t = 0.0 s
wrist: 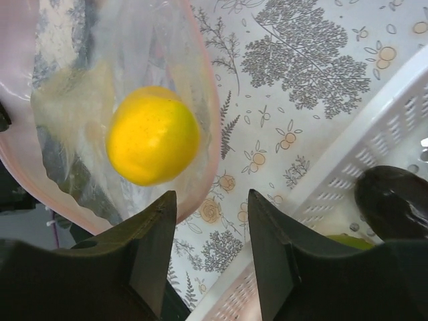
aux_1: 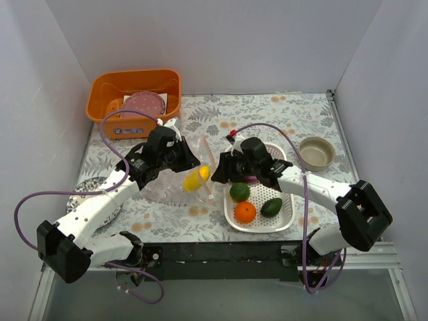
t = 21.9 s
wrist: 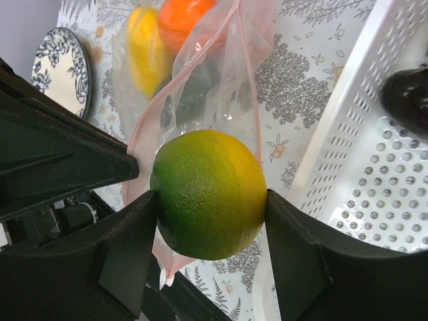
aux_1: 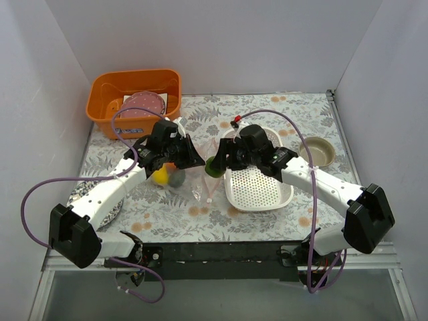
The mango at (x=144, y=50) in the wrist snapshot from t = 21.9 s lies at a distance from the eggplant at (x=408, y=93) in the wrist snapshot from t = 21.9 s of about 266 millimetres.
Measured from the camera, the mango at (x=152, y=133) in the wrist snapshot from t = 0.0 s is 127 millimetres away.
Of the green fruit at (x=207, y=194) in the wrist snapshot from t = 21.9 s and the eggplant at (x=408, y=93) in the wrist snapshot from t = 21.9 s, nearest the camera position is the green fruit.
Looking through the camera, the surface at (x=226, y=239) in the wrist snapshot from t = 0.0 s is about 280 millimetres away.
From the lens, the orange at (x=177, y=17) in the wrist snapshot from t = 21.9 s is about 268 millimetres away.
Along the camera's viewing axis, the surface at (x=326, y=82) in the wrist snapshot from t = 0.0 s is 221 millimetres out.
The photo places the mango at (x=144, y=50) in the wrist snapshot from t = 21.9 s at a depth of 307 millimetres.
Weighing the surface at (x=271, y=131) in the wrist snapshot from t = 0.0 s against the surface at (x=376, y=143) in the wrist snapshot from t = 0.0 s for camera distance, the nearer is the surface at (x=376, y=143) in the wrist snapshot from t = 0.0 s.
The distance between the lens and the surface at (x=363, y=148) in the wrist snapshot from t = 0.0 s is 148 millimetres.
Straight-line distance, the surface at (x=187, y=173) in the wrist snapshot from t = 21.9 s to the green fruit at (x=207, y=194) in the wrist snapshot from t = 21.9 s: 14 millimetres.
